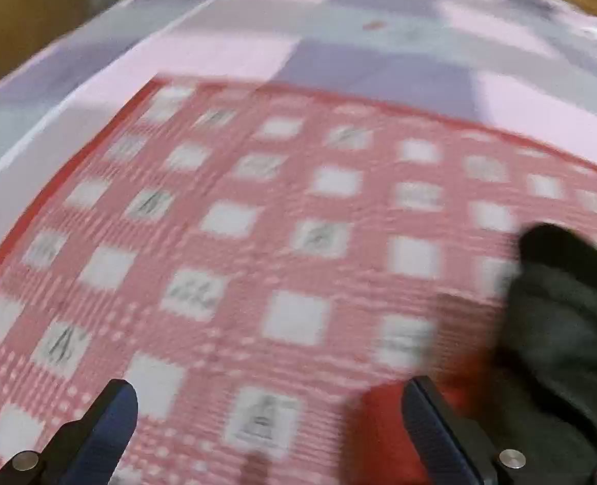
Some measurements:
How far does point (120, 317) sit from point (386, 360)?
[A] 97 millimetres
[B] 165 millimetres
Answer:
[B]
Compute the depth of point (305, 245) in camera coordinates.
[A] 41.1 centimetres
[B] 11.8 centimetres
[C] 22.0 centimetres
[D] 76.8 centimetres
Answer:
[C]
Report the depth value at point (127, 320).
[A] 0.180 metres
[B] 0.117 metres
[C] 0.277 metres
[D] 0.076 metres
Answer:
[A]
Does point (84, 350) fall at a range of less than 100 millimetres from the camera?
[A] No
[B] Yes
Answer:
[A]
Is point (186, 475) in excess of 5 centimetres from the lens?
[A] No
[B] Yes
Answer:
[B]
